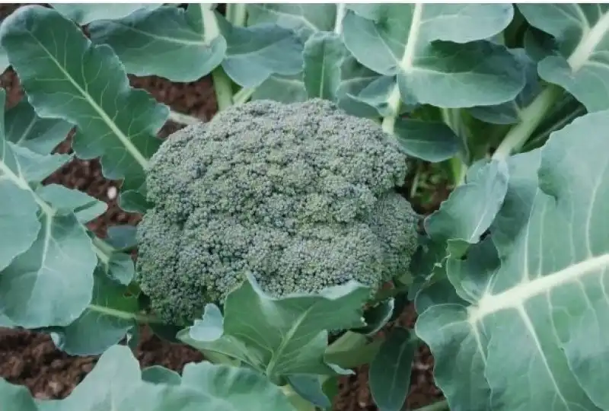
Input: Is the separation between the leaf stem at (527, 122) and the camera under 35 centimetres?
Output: No.
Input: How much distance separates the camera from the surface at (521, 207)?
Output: 64.6 centimetres.
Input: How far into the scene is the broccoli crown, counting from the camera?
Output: 67.0 centimetres.
